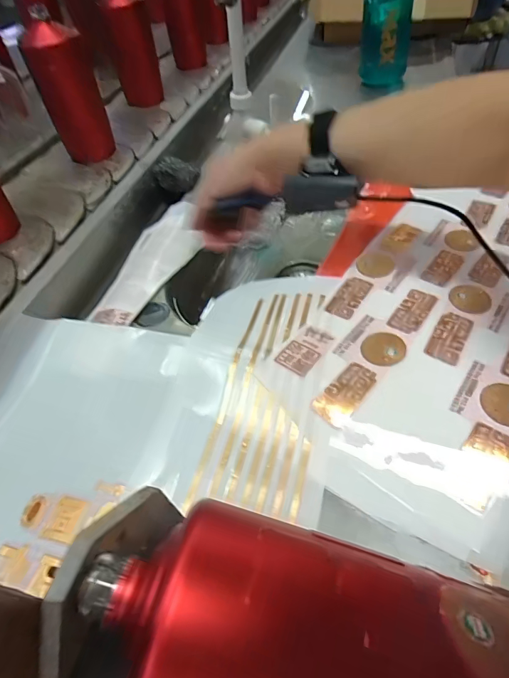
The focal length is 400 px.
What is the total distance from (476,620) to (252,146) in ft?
1.323

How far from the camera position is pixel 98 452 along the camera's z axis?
1.132ft

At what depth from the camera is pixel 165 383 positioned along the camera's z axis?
1.248ft

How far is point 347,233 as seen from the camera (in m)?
0.480

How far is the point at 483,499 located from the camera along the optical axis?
277 mm

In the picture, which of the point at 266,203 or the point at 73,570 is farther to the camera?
the point at 266,203

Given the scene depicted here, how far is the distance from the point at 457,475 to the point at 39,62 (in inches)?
27.59

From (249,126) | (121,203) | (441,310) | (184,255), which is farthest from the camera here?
(249,126)

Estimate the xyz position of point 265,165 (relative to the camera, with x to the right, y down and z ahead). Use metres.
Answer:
(0.011, -0.181, 0.408)

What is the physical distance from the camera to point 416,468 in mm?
299

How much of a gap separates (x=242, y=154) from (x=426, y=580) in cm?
39.0

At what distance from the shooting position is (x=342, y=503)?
289 millimetres

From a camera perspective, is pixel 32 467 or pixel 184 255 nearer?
pixel 32 467

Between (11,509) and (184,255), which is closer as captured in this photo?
(11,509)

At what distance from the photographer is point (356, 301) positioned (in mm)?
400

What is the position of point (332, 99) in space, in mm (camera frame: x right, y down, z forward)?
(173, -528, 859)

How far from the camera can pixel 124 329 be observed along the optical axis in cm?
42.0

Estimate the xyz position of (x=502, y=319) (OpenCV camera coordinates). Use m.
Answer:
(0.231, -0.019, 0.368)

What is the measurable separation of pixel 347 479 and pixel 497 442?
0.112 m

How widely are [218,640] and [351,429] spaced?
201mm

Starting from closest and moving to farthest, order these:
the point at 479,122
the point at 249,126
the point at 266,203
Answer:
the point at 479,122 → the point at 266,203 → the point at 249,126

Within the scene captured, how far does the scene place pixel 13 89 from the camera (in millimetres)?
650

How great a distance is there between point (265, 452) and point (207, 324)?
0.156m
